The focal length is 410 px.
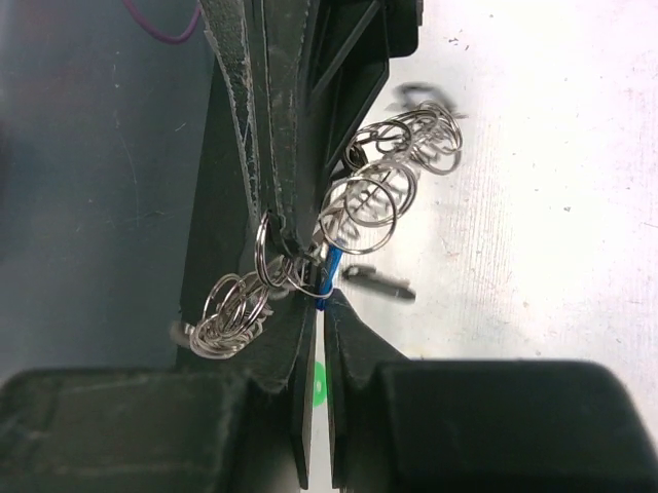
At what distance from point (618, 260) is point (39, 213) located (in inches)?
25.64

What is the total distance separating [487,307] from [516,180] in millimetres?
122

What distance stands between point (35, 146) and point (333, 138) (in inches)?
22.57

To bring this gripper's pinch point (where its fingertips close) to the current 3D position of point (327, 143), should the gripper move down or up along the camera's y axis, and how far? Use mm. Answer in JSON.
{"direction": "up", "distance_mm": 50}

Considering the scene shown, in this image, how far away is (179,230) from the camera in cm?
46.2

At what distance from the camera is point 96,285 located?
48.3 cm

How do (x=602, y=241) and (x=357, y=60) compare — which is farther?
(x=602, y=241)

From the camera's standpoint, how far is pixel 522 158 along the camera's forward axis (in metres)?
0.38

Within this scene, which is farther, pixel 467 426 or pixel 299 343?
pixel 299 343

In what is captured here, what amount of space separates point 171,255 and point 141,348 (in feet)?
0.37

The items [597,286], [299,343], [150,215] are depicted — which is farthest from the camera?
[150,215]

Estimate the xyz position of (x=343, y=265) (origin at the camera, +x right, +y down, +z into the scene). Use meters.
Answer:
(0.017, 0.021, 0.408)

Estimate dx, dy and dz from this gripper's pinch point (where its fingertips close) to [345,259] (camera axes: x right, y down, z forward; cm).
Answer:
(2.2, -0.4, 25.9)

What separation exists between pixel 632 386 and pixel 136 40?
65.1cm

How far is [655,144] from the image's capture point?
13.81 inches

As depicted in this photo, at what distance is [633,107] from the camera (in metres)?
0.36

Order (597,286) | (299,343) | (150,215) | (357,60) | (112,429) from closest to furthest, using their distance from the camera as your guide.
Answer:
(112,429) → (299,343) → (357,60) → (597,286) → (150,215)

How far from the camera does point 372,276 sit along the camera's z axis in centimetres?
40.1

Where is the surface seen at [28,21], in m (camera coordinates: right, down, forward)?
(-0.419, -0.315, 0.563)

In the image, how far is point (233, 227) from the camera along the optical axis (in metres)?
0.45

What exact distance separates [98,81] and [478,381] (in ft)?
2.02

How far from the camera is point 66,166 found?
516 millimetres

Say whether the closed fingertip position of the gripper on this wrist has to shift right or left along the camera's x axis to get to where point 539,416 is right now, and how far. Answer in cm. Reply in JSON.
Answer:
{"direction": "right", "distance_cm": 1.9}

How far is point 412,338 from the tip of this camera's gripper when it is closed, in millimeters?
260

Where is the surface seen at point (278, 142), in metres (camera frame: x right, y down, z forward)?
(-0.012, -0.025, 0.098)

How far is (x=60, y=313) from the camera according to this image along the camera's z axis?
49.3 centimetres

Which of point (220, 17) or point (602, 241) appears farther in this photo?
point (602, 241)
